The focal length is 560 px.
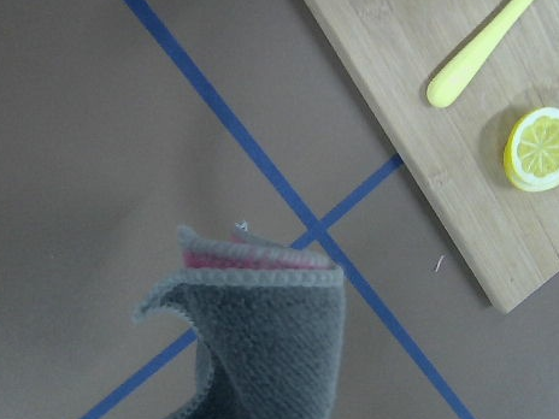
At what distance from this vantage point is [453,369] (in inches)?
19.36

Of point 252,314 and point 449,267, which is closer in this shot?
point 252,314

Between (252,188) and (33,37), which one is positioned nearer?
(33,37)

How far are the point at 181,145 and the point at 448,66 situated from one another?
189mm

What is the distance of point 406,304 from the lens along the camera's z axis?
457 mm

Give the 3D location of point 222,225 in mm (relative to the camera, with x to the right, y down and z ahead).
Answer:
(-40, 11, 388)

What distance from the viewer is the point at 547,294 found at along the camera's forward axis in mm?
500

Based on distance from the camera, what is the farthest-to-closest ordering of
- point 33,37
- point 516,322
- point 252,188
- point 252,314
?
point 516,322
point 252,188
point 33,37
point 252,314

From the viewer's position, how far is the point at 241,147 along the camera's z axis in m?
0.376

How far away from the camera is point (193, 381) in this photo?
41.7cm

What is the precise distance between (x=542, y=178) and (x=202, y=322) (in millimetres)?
345

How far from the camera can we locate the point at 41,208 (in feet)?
1.139

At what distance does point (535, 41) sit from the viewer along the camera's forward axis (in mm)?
407

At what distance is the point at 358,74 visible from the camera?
374 mm

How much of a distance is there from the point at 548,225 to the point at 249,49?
280mm

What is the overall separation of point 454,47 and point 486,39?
2.1cm

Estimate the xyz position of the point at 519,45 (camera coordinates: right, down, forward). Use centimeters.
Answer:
(17.2, -11.8, 40.4)

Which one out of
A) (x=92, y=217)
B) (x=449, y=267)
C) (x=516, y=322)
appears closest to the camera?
(x=92, y=217)

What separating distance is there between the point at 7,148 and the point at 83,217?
62mm

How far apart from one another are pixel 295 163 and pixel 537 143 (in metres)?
0.176

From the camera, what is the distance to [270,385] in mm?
143

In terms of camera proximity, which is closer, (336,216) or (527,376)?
(336,216)

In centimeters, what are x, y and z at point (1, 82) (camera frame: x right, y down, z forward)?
(-16.3, -7.5, 31.9)
